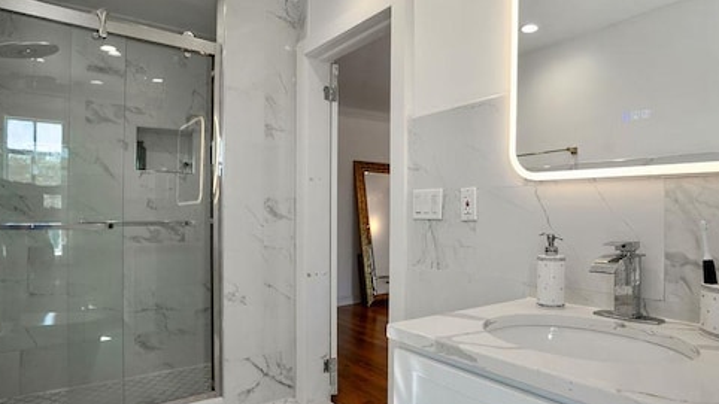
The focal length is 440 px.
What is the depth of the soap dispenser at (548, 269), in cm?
117.3
